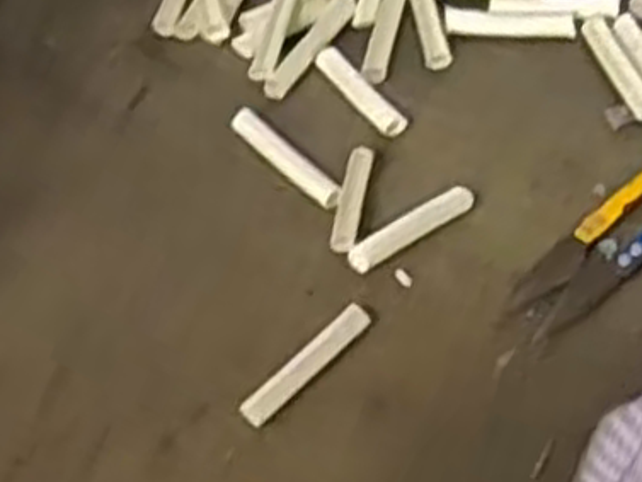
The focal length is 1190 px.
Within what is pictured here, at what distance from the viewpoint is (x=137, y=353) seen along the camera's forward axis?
13.35 inches

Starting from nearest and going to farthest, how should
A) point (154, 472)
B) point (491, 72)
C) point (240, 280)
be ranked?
1. point (154, 472)
2. point (240, 280)
3. point (491, 72)

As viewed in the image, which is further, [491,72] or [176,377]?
[491,72]

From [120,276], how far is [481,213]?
0.11 m

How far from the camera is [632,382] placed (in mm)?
318

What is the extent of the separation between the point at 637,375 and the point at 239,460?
0.11 m

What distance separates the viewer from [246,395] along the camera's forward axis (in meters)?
0.33

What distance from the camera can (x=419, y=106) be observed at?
1.246ft

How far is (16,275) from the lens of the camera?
1.166ft

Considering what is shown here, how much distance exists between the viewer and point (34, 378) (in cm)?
33.5

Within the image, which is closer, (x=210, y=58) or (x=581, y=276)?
(x=581, y=276)

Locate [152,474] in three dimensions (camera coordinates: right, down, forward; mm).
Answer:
(-45, 62, 316)

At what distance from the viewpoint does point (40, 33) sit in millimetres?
419

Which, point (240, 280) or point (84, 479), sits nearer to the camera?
point (84, 479)

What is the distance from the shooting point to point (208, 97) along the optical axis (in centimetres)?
39.3

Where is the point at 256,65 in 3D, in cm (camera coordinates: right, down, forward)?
(-2.1, -5.8, 39.2)

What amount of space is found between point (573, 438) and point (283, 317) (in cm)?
8.8

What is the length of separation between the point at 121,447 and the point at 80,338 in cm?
3.7

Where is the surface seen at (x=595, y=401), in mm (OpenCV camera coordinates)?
(73, 43, 314)

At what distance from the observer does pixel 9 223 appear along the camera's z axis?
1.209 feet

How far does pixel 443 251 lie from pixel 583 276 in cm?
4.1

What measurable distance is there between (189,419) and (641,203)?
146 mm

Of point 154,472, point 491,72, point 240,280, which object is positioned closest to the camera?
point 154,472
